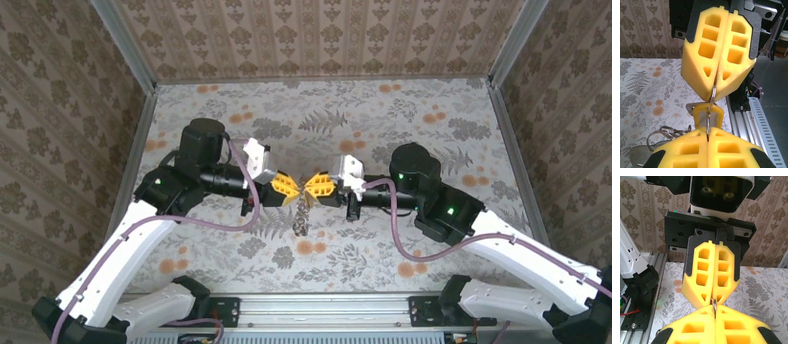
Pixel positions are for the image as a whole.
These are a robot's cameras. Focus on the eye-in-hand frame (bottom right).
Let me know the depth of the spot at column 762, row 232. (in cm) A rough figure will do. about 73 cm
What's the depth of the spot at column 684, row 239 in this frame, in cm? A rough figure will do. about 15 cm
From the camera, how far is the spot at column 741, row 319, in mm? about 69 mm
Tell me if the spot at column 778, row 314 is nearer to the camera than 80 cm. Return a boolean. true
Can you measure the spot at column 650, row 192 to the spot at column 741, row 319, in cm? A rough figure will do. about 64 cm
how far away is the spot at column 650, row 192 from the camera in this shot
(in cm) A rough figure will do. about 57 cm
